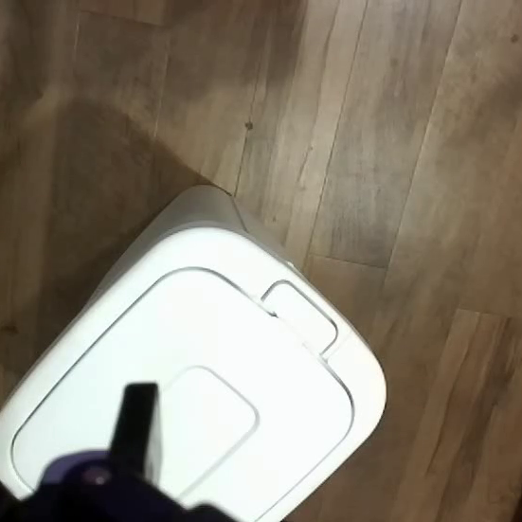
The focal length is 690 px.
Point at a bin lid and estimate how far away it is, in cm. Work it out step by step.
Pixel: (253, 396)
Edge pixels: (101, 333), (272, 504)
Size in the image = sqrt((272 - 101)^2 + (504 - 333)^2) = 242 px
Real size: about 25.6 cm
Depth = focal length * real size / size in the image = 690 * 25.6 / 242 = 73.0 cm
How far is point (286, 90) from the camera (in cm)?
116.5
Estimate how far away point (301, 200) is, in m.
1.228
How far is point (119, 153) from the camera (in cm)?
119.3
